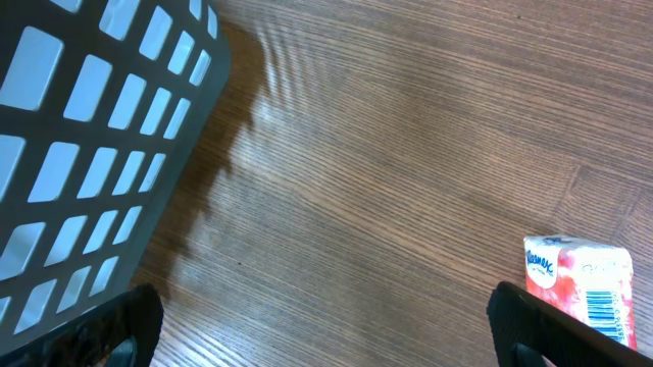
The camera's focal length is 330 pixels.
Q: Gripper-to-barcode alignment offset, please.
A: Right 13.5 centimetres and down 5.5 centimetres
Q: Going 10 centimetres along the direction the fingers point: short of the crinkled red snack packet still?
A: No
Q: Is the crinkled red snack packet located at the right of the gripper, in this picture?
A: Yes
